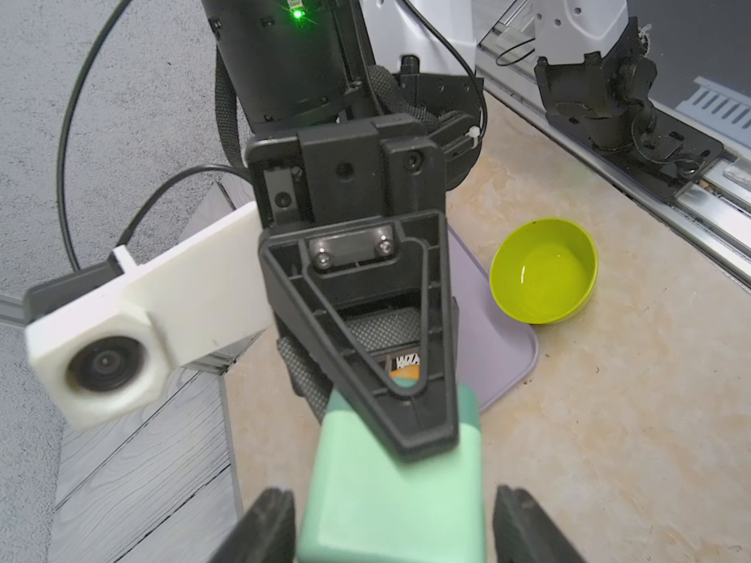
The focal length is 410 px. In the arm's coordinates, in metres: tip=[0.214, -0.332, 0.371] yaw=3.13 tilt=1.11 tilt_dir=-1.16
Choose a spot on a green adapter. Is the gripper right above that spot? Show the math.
Green adapter: pixel (389, 532)
Spot straight below the gripper: (382, 500)
Offset right in the picture ≈ 0.007 m
Offset up in the picture ≈ -0.006 m
Picture right, in the arm's axes = (cos(yaw), sin(yaw)) = (cos(3.13), sin(3.13)) = (-1.000, 0.012)
Picture up, in the arm's axes = (-sin(yaw), cos(yaw)) = (-0.012, -1.000)
Move = offset right · picture right + offset up · picture up = 0.007 · (-1.000, 0.012) + (-0.006) · (-0.012, -1.000) = (-0.007, 0.006) m
New position = tip + move = (0.214, -0.332) + (-0.007, 0.006) = (0.207, -0.326) m
Distance to move = √((-0.007)² + 0.006²) = 0.009 m
Lined up (within 0.02 m)? 0.009 < 0.02, so yes
